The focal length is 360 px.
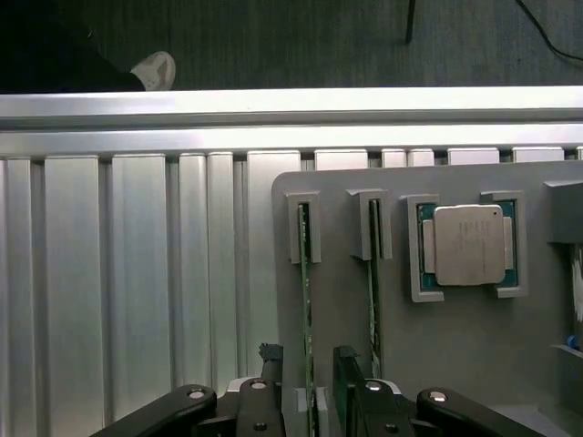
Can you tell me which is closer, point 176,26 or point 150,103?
point 150,103

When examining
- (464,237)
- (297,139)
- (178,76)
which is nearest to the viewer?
(464,237)

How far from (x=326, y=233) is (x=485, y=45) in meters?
1.194

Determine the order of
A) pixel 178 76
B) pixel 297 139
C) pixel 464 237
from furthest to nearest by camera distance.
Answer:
pixel 178 76 > pixel 297 139 > pixel 464 237

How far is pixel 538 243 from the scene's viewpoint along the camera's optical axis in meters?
0.206

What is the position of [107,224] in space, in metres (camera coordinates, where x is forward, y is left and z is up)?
(0.210, 0.108, -0.001)

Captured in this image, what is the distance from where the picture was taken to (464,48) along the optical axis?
3.567 feet

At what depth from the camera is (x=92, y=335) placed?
20.7cm

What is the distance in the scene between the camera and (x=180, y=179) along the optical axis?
21.1 centimetres

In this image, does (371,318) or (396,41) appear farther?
(396,41)

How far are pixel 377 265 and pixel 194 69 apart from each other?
3.430ft

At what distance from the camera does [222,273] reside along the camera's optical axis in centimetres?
21.0

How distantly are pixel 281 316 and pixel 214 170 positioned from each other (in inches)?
3.66

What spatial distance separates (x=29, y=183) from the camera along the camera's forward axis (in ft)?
0.681

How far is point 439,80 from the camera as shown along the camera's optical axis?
108.0 centimetres

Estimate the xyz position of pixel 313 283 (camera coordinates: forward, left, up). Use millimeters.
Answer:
(203, -13, -34)

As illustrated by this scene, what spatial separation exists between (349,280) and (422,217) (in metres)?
0.053

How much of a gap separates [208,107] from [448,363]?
204 mm

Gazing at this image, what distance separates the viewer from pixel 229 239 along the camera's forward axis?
210 mm

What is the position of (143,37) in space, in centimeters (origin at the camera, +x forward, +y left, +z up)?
(104.8, 43.5, 54.6)

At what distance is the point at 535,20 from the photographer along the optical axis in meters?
1.102

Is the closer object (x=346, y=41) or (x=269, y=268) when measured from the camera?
(x=269, y=268)

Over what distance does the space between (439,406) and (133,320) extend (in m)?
0.176
